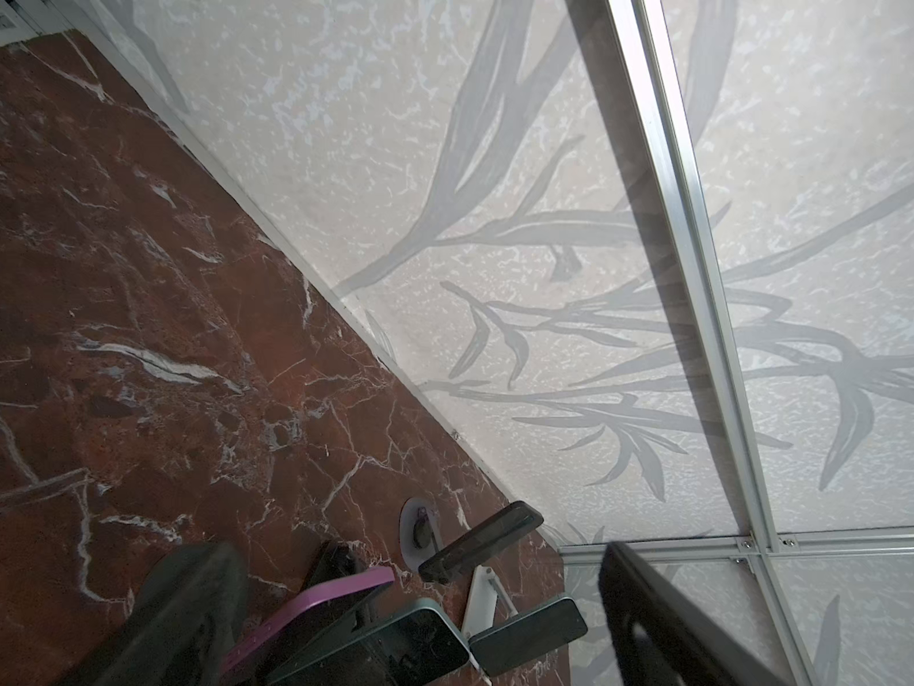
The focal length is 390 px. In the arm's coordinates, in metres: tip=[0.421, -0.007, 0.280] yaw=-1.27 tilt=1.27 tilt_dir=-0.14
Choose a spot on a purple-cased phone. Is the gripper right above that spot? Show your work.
Purple-cased phone: at (254, 646)
Going straight down, the gripper lands at: (41, 599)
Gap right in the image ~ 0.060 m
Gap up in the image ~ -0.021 m
Image right, in the arm's axes = (cos(yaw), sin(yaw)) = (cos(-1.27), sin(-1.27)) = (0.296, -0.955)
Image up, in the arm's axes = (-sin(yaw), cos(yaw)) = (0.955, 0.296)
Move = gap right * image right + gap up * image up = 0.060 * (0.296, -0.955) + (-0.021) * (0.955, 0.296) = (-0.002, -0.064) m
Target = tip + move = (0.421, -0.007) + (-0.002, -0.064) = (0.419, -0.071) m
Length of the move = sqrt((-0.002)**2 + (-0.064)**2) = 0.064 m
Lined up (within 0.02 m)? 0.064 >= 0.02, so no
